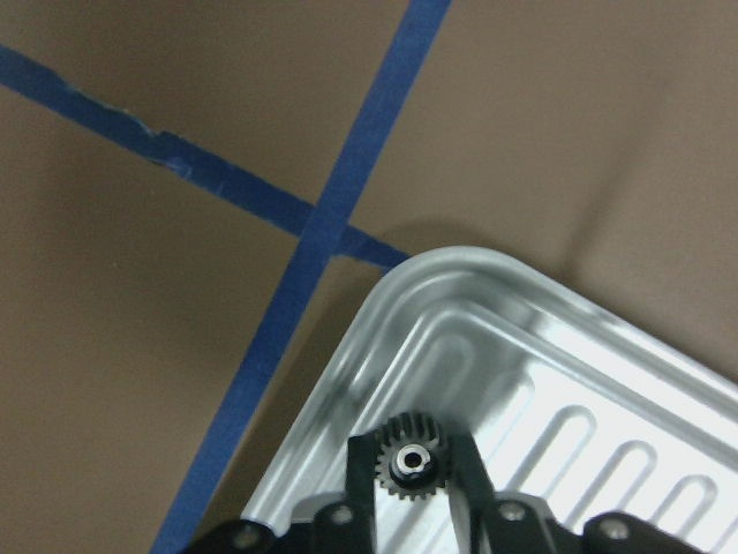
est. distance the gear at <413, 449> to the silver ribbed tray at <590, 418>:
5 centimetres
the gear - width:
2 centimetres
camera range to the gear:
14 centimetres
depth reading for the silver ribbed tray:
15 centimetres
